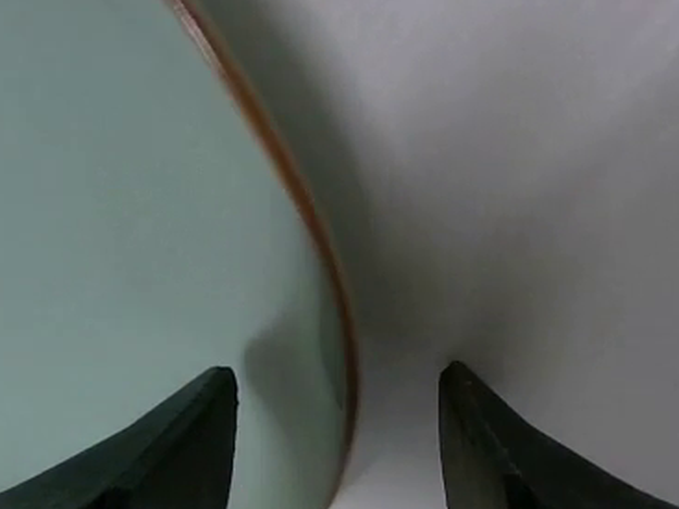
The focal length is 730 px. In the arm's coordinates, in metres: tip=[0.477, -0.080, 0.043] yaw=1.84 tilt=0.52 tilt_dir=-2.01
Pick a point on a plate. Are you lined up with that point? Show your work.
Plate: pixel (39, 213)
Going straight down, the gripper lands at: (348, 361)
Offset right in the picture ≈ -0.072 m
Offset up in the picture ≈ 0.024 m
Picture right, in the arm's axes = (cos(yaw), sin(yaw)) = (cos(1.84), sin(1.84)) = (-0.266, 0.964)
Picture up, in the arm's axes = (-sin(yaw), cos(yaw)) = (-0.964, -0.266)
Move = offset right × picture right + offset up × picture up = -0.072 × (-0.266, 0.964) + 0.024 × (-0.964, -0.266) = (-0.004, -0.076) m
Goal = tip + move = (0.477, -0.080) + (-0.004, -0.076) = (0.473, -0.156) m
Length of the move = √((-0.004)² + (-0.076)²) = 0.076 m
Lined up (within 0.02 m)? 0.076 ≥ 0.02, so no
